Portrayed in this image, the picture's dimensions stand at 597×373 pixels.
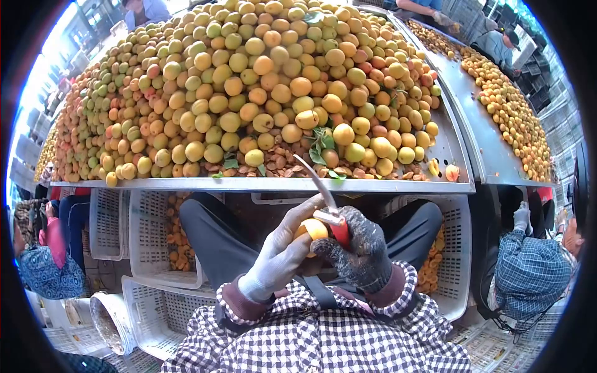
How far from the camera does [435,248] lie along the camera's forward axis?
24.54 inches

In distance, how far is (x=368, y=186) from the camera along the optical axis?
37.1cm

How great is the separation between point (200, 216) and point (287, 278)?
0.800ft

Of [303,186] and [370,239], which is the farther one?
[303,186]

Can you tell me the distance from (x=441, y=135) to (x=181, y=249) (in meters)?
1.140

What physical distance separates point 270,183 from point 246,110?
167mm

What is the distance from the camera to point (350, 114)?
43.3 centimetres

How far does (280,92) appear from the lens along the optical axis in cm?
38.3

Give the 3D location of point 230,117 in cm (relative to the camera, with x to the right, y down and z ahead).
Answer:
(-14.6, -15.4, 37.3)

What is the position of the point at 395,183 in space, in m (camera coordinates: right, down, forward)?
(0.211, -0.013, 0.373)

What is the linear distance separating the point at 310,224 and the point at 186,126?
368 millimetres

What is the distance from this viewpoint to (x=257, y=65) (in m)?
0.346

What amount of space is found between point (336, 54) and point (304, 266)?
45.6cm

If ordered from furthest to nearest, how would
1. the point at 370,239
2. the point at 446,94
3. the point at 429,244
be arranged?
the point at 446,94 → the point at 429,244 → the point at 370,239

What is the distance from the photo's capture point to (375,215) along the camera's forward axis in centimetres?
79.1

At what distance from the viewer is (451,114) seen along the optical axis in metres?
0.437

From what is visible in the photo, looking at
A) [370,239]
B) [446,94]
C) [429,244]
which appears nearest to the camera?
[370,239]

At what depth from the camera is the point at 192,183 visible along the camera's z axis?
371 mm

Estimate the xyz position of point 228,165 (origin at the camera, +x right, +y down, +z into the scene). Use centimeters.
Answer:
(-14.8, -5.1, 38.9)

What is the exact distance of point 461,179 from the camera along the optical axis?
0.413 m

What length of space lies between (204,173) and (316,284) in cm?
35.3

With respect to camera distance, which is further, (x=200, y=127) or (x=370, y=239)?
(x=200, y=127)
